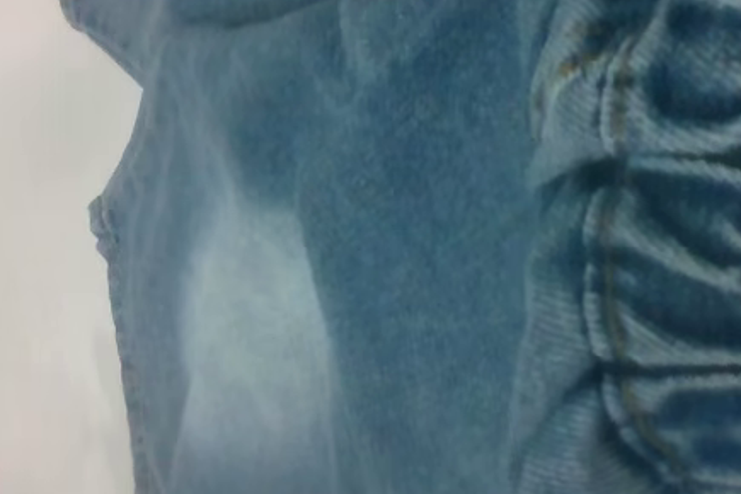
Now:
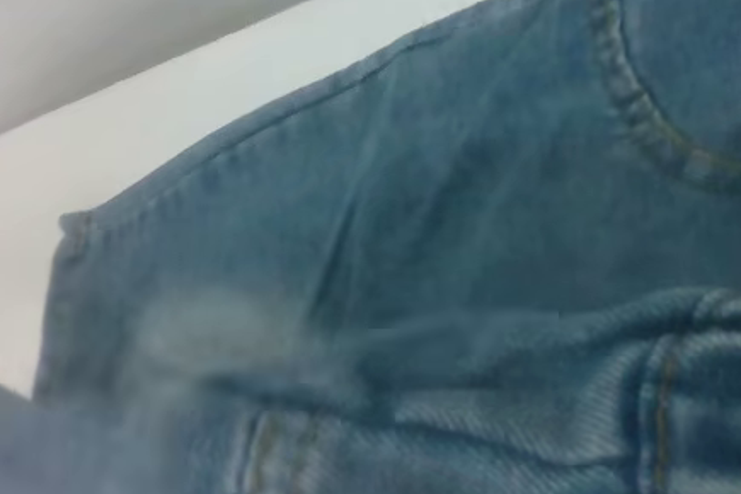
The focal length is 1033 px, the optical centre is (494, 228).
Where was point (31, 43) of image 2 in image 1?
out of view
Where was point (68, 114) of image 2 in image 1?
out of view
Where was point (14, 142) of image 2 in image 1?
out of view
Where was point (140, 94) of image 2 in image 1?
out of view
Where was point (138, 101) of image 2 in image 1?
out of view
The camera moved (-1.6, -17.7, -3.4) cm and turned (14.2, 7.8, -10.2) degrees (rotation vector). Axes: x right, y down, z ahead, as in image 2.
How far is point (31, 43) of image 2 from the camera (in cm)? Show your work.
In image 1: out of view, so can't triangulate
Depth ≈ 58.7 cm
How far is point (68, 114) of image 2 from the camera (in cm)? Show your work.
In image 1: out of view, so can't triangulate
Depth ≈ 64.2 cm
